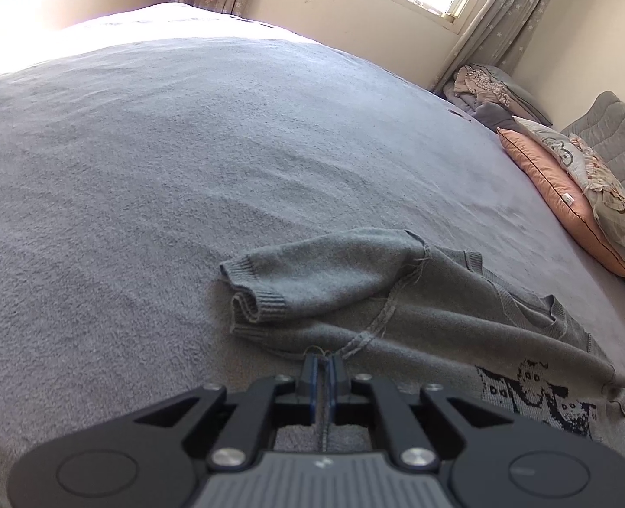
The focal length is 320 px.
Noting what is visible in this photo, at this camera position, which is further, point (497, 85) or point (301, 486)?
point (497, 85)

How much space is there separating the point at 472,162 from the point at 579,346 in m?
0.511

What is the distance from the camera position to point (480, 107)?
1.544m

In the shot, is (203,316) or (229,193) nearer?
(203,316)

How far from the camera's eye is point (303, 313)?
198 mm

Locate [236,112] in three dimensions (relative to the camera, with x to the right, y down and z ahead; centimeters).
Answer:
(-10.6, -19.8, 41.3)

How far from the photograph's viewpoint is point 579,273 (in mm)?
538

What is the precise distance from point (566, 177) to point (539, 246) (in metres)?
0.472

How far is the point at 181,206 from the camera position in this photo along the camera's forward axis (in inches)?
9.92

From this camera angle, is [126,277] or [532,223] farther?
[532,223]

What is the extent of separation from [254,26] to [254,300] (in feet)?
4.360

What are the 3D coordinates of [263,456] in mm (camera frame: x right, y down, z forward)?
(-11, 44, 60)

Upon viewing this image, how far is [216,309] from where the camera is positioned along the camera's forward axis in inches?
7.97

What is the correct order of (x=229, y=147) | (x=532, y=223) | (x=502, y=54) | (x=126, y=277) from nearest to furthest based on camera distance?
(x=126, y=277), (x=229, y=147), (x=532, y=223), (x=502, y=54)

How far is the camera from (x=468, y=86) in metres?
1.750

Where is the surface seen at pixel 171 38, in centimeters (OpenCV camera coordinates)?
(-37.5, -58.1, 66.2)

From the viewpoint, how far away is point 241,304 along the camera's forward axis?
189mm

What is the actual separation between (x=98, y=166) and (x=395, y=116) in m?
0.637

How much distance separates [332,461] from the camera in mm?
57

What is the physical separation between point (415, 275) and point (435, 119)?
799 mm

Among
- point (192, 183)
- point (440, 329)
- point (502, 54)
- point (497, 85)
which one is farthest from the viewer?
point (502, 54)

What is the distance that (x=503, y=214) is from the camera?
1.749 feet

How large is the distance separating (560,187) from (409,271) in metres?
0.836
